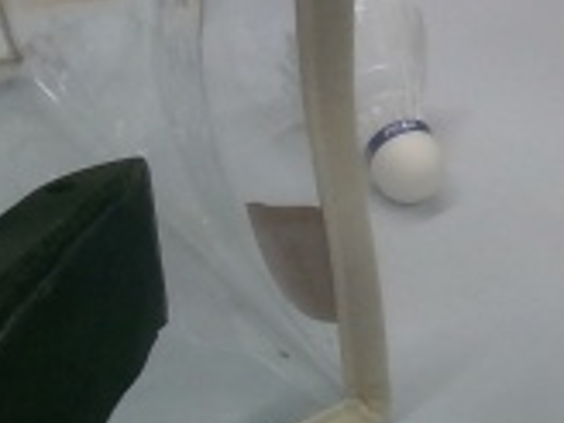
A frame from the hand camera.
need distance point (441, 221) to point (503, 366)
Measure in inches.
2.7 in
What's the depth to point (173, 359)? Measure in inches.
8.3 in
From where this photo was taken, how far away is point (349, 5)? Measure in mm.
132 mm
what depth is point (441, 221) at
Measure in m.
0.259 m
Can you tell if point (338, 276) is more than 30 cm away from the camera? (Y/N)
N
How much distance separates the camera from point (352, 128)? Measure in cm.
15.2 cm
